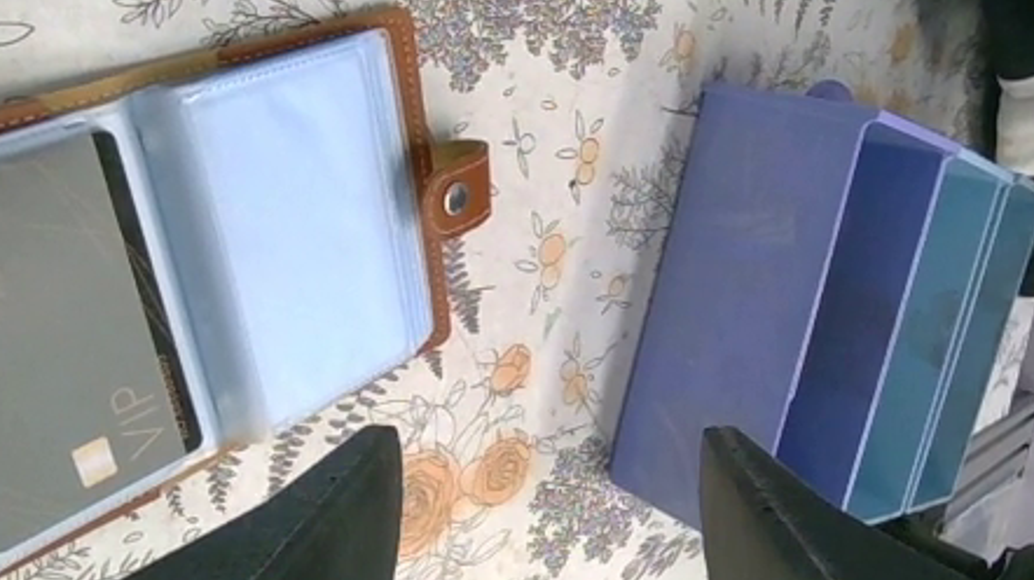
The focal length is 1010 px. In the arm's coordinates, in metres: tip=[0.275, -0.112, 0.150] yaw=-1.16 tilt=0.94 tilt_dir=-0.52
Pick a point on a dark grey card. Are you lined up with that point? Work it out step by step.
Dark grey card: pixel (8, 279)
Where the gripper would land if lowered vertically: (144, 248)
Error right in the picture ≈ -0.028 m
Error up in the picture ≈ 0.000 m
Picture right, in the arm's axes = (cos(yaw), sin(yaw)) = (cos(-1.16), sin(-1.16)) = (0.399, -0.917)
Picture up, in the arm's axes = (-sin(yaw), cos(yaw)) = (0.917, 0.399)
Move = error right × picture right + error up × picture up = -0.028 × (0.399, -0.917) + 0.000 × (0.917, 0.399) = (-0.011, 0.026) m
Target = tip + move = (0.275, -0.112) + (-0.011, 0.026) = (0.264, -0.086) m
Distance to move = √((-0.011)² + 0.026²) = 0.028 m
Lined up (within 0.02 m)? 0.028 ≥ 0.02, so no
